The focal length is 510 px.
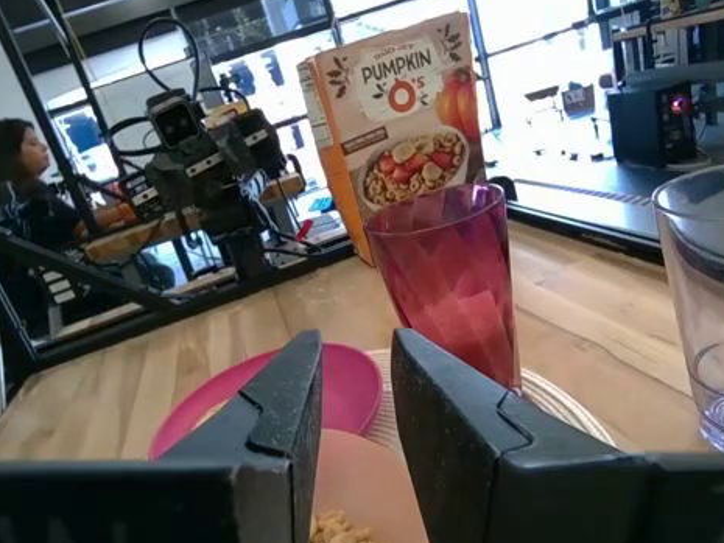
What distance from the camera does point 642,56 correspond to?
3673 mm

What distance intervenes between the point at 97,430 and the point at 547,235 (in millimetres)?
599

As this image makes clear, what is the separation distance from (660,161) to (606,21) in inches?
48.19

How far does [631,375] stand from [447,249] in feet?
0.598

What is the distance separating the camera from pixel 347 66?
2.202 feet

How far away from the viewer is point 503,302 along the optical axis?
0.345m

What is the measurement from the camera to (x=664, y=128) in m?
3.383

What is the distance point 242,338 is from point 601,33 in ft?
13.726

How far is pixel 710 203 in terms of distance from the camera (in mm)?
287

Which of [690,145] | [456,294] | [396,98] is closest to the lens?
[456,294]

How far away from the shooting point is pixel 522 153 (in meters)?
4.388

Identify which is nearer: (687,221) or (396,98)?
(687,221)

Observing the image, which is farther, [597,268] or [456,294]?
[597,268]

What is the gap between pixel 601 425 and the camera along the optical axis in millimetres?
345

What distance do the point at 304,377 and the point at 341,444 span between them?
0.775ft

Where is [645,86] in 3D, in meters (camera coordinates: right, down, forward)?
(1.862, -1.226, 3.442)

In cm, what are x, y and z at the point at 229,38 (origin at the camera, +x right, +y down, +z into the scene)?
(-103.9, -182.1, 381.2)

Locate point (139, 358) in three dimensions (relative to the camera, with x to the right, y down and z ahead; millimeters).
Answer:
(-322, 126, 696)

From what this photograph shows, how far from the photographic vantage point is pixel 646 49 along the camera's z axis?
3.648 m

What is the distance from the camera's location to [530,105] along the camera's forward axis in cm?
443.4

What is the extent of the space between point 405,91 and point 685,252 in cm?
51.7

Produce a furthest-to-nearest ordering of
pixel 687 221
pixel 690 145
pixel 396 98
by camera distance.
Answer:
pixel 690 145 > pixel 396 98 > pixel 687 221
